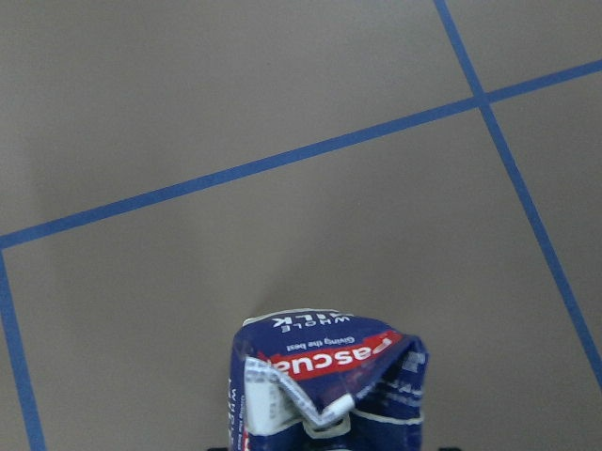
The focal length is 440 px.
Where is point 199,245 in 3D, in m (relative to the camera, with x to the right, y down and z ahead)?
(-0.075, 0.013, 0.323)

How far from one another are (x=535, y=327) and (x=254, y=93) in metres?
0.28

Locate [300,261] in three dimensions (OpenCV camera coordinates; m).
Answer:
(-0.001, 0.025, 0.326)

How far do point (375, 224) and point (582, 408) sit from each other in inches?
8.02

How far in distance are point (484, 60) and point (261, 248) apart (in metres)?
0.25

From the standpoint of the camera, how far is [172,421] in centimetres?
30.0

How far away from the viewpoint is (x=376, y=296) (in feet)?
1.07

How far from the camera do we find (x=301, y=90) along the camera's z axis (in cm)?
35.2

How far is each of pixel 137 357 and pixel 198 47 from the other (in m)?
0.24

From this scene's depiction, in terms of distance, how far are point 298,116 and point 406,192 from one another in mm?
104

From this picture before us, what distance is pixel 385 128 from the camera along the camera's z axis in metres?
0.35

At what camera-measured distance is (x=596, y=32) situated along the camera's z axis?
1.255 ft

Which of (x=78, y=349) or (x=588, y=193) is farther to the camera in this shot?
(x=588, y=193)

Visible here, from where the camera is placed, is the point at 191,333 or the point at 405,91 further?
the point at 405,91

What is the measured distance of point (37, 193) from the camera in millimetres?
321

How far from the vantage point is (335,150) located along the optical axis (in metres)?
0.34

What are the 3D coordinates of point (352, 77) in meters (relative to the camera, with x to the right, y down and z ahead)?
(0.041, -0.123, 0.357)

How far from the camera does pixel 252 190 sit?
0.33 meters

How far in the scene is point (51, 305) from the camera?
1.008ft

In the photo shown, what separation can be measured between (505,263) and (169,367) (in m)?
0.26

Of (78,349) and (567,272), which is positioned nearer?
(78,349)
